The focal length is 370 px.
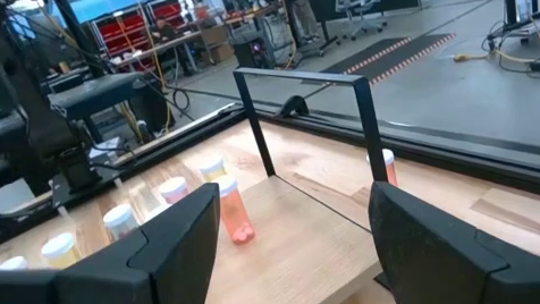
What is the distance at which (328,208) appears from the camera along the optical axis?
378mm

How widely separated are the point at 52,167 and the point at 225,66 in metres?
3.737

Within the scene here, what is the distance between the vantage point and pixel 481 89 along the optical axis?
7.206 feet

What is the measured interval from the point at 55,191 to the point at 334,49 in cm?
374.8

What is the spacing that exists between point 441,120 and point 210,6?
3295mm

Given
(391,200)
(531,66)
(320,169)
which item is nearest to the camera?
(391,200)

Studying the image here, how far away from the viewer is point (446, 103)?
2.176m

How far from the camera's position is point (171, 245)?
2.61 inches

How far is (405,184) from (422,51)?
9.777 feet

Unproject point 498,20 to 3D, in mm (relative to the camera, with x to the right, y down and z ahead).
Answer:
(1951, -1122, 3076)

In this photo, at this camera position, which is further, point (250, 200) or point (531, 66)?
point (531, 66)

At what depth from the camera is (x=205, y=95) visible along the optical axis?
11.214 feet

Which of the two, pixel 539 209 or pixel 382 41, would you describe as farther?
pixel 382 41

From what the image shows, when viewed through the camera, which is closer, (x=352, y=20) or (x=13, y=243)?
(x=13, y=243)

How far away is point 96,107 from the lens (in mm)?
1107

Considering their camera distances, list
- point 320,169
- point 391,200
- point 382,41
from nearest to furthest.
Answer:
point 391,200 → point 320,169 → point 382,41

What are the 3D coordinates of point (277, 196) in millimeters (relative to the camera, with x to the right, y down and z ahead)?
(8, 52, 427)

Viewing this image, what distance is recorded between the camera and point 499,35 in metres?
2.611

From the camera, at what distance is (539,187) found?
1.137 ft

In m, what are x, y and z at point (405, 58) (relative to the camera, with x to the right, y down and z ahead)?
(1.132, -0.786, 3.011)

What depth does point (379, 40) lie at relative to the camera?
3.759m

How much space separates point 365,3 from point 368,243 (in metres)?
3.904

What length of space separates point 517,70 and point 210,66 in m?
3.073
